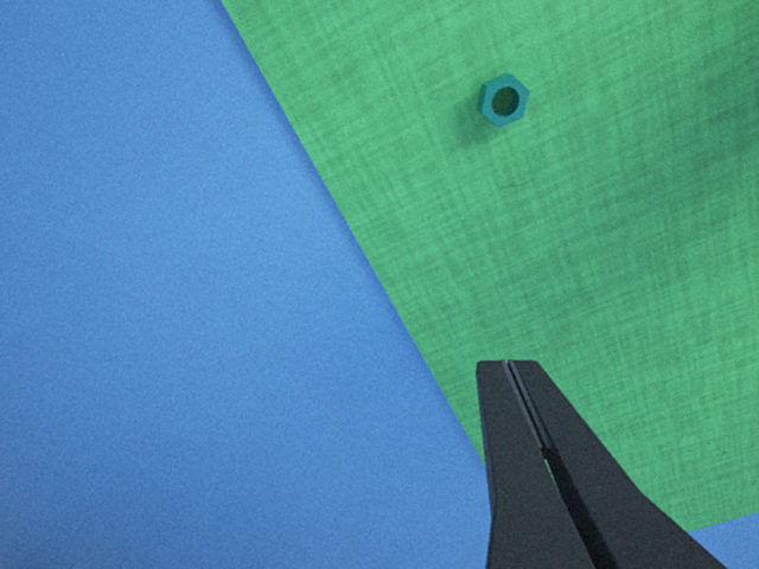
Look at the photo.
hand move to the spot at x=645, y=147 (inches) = right: 3.9 / up: 1.4 / forward: 4.8
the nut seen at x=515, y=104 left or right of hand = right
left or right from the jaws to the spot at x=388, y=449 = left
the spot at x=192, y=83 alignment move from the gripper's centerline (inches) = left: 4.6 / up: 2.5
